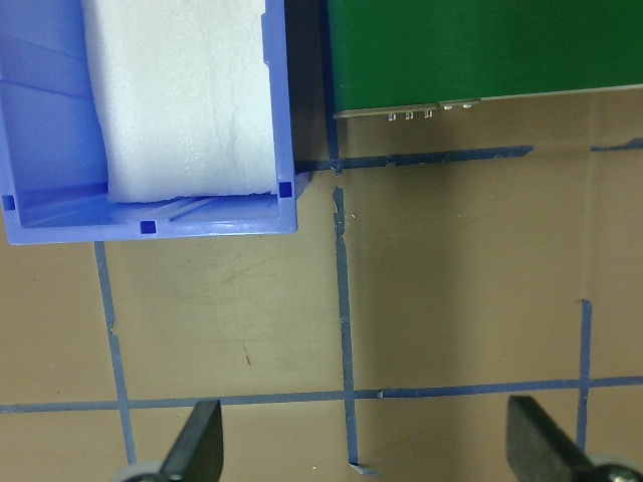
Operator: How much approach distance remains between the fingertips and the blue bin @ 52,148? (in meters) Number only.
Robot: 0.205
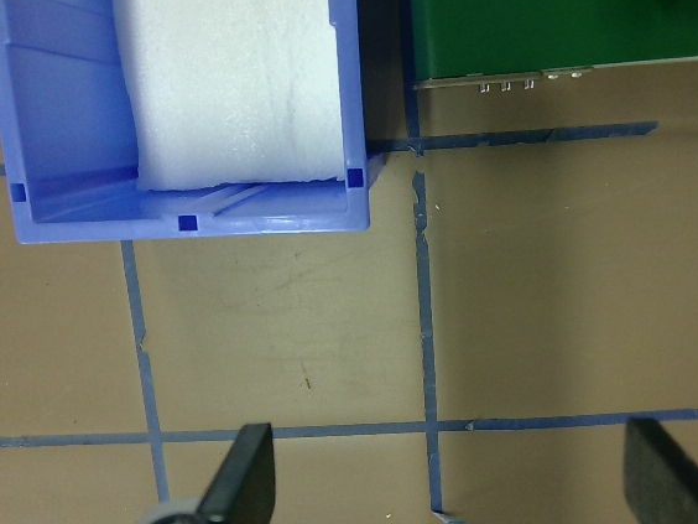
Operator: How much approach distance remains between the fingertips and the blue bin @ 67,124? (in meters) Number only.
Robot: 0.205
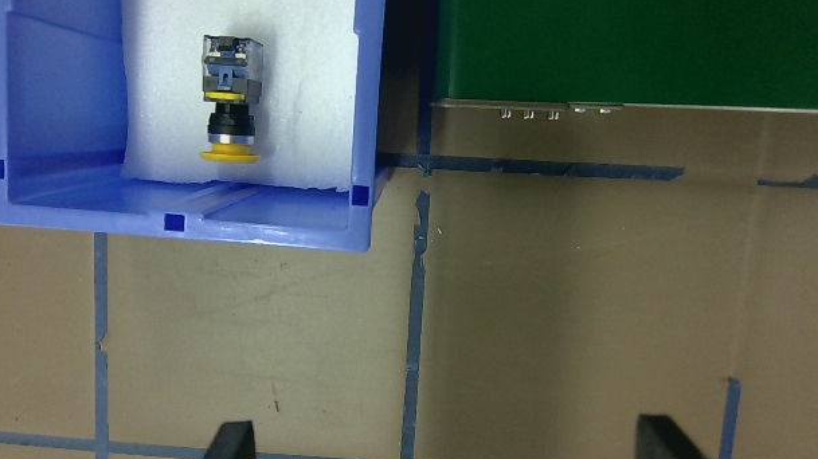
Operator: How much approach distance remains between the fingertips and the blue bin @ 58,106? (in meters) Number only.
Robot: 0.209
